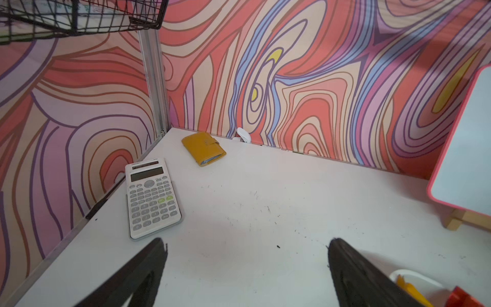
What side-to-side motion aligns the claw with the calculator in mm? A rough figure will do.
Left: 181 millimetres
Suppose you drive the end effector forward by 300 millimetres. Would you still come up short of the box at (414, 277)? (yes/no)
No
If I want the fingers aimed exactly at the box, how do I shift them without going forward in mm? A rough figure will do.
Right: 294 millimetres / down: 230 millimetres
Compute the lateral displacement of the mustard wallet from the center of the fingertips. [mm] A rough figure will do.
Left: 114 millimetres
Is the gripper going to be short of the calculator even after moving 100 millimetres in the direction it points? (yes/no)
Yes
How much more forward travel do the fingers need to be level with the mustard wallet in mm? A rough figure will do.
Roughly 347 millimetres
